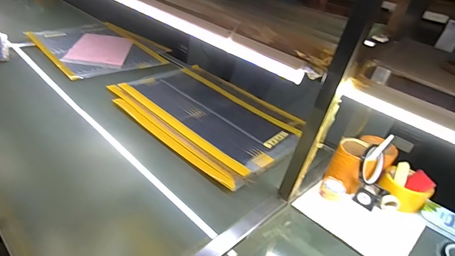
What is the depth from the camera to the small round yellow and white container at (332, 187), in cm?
69.2
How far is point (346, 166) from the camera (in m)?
0.67
